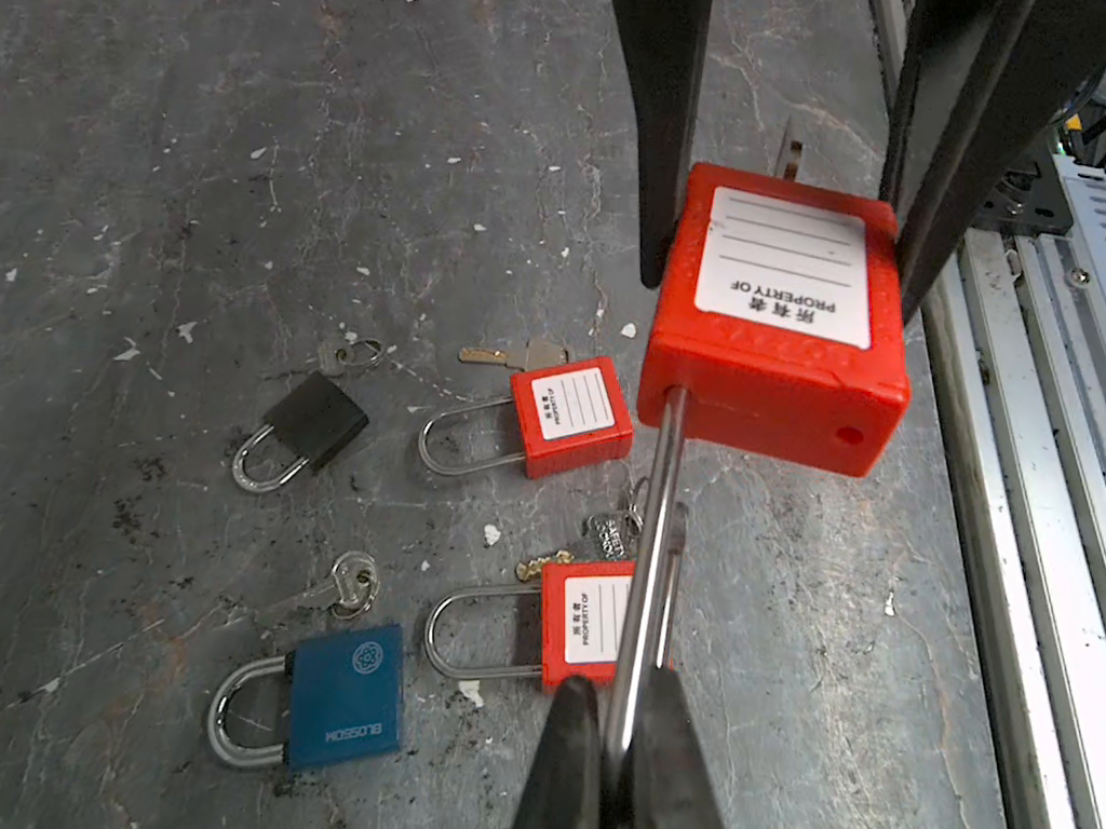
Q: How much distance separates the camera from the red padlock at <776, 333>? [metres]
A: The red padlock at <776, 333> sits about 0.109 m away.
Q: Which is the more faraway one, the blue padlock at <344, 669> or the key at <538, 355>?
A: My answer is the key.
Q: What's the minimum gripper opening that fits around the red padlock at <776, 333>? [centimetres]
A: I'd say 3.7 cm.
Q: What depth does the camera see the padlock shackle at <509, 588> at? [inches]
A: It's 10.8 in away.
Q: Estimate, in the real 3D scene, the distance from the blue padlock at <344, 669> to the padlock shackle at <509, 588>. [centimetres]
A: Best guess: 6.1 cm.
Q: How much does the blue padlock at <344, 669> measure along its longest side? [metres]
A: 0.065 m end to end.
